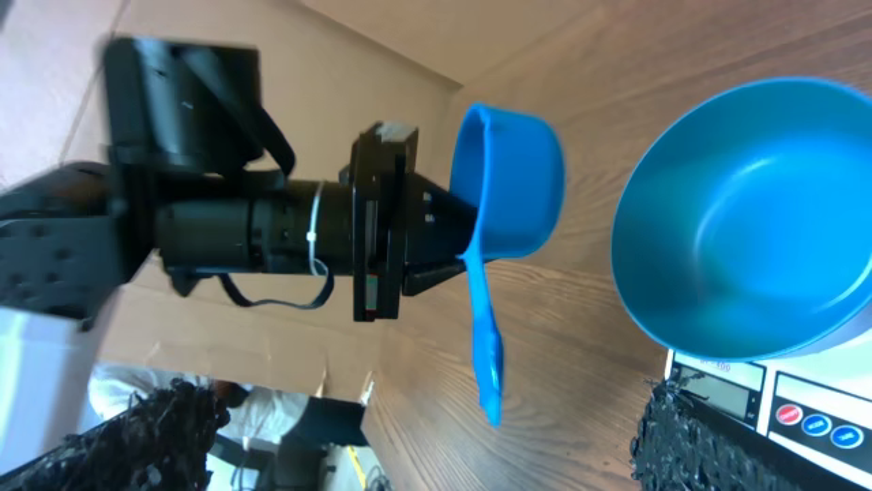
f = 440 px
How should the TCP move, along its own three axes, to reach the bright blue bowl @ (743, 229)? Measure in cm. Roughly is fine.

right: 22 centimeters; down: 5 centimeters; forward: 21 centimeters

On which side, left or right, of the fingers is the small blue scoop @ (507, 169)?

right

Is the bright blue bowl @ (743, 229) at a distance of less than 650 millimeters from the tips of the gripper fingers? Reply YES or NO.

YES

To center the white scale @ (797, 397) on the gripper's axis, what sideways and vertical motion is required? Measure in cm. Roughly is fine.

right: 22 centimeters; down: 13 centimeters

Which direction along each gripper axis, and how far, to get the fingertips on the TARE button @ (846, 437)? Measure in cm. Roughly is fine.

right: 23 centimeters; down: 13 centimeters; forward: 11 centimeters

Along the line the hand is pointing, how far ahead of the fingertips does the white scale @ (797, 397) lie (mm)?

approx. 134 millimeters

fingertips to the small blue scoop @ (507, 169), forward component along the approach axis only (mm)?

approx. 134 millimeters

